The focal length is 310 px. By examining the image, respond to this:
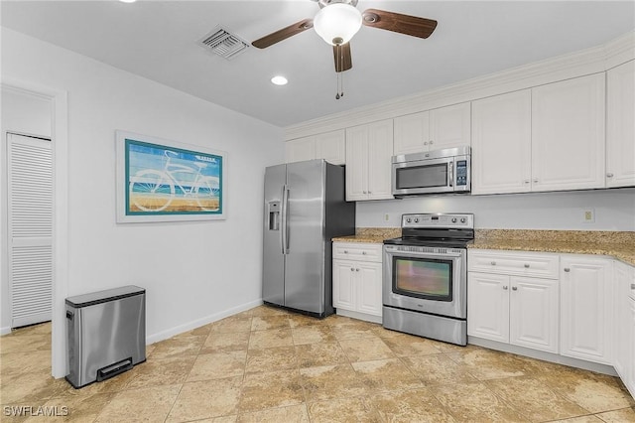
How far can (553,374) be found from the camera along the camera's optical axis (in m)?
2.31

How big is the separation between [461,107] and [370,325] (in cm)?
247

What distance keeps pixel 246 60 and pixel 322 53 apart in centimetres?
64

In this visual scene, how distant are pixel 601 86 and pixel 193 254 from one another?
3958 mm

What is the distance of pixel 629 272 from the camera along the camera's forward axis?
6.37ft

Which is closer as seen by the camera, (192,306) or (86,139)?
(86,139)

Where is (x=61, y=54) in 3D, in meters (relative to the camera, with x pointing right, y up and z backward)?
(-1.95, 1.20, -2.35)

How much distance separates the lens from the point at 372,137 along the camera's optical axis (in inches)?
146

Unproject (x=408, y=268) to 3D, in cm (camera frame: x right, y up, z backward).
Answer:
(93, -58, -315)

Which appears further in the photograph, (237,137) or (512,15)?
(237,137)

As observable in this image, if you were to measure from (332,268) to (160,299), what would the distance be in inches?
73.7

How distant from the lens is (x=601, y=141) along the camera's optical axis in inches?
96.4

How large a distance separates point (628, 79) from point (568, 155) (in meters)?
0.62

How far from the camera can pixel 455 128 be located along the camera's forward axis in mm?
3145

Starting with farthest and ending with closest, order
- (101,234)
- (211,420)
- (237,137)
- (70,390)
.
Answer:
(237,137) > (101,234) > (70,390) > (211,420)

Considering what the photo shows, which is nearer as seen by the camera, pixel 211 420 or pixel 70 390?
pixel 211 420

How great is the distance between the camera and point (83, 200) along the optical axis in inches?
97.2

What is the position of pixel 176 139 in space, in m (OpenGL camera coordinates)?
(-1.44, 0.73, -3.15)

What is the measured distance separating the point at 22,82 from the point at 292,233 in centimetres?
268

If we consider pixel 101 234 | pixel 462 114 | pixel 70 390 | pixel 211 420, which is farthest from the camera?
pixel 462 114

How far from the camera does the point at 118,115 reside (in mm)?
2697

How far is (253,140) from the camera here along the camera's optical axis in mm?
4043

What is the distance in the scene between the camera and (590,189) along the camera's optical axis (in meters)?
2.54
